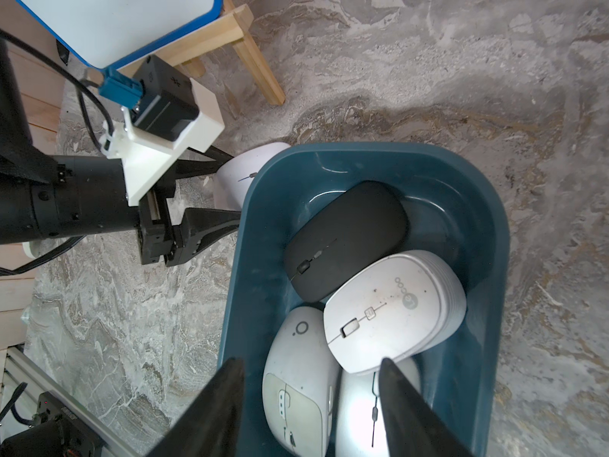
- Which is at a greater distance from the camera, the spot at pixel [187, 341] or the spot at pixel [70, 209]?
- the spot at pixel [187, 341]
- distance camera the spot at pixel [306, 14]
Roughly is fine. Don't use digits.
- eleven inches
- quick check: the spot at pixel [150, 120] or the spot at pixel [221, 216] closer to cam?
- the spot at pixel [150, 120]
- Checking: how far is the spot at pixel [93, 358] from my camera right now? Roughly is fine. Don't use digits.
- sixteen inches
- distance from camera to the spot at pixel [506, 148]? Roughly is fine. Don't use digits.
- seven inches
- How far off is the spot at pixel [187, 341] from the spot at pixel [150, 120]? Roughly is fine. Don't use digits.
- ten inches
